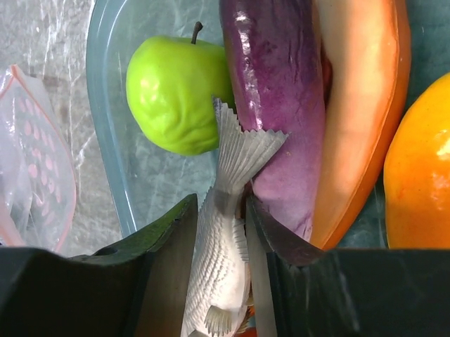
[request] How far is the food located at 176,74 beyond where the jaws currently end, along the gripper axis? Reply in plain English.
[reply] About 5 cm along the axis.
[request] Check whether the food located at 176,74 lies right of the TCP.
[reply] No.
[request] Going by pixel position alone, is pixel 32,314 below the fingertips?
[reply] Yes.
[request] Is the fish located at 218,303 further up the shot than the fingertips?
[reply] No.
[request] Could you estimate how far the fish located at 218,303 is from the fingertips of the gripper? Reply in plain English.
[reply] Roughly 7 cm.
